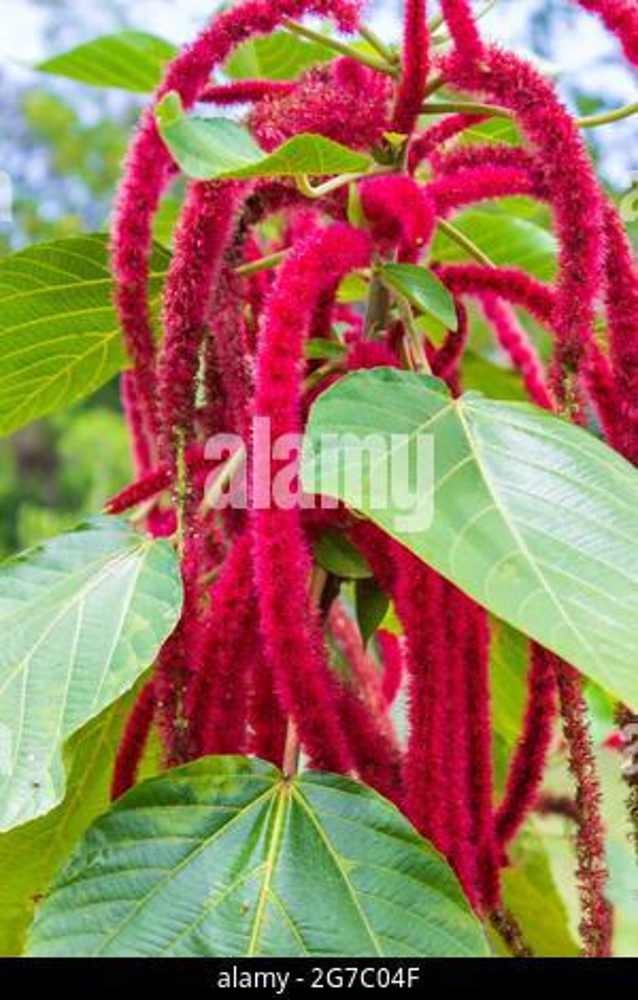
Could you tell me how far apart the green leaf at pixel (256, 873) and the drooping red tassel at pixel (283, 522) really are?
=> 5.1 in
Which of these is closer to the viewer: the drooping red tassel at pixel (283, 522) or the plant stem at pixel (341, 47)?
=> the drooping red tassel
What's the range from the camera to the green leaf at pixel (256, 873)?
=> 31.1 in
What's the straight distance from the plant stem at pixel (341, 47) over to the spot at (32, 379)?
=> 9.4 in
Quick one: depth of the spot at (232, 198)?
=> 32.6 in
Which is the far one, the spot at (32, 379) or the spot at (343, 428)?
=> the spot at (32, 379)
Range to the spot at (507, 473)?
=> 30.1 in
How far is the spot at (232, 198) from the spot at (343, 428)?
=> 4.9 in
